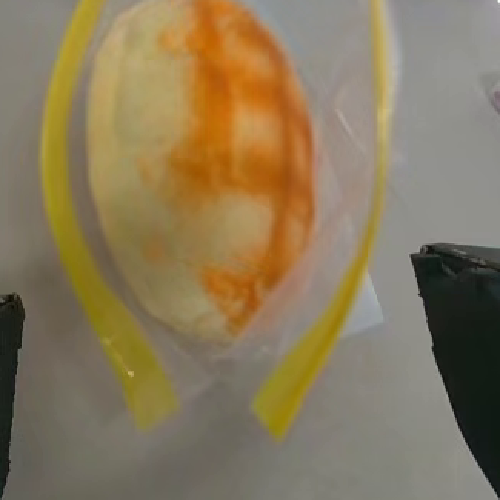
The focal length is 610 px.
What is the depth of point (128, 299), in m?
0.17
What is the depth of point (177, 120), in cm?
14.1
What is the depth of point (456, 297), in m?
0.09
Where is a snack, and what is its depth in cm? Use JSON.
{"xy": [202, 173], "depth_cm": 14.0}
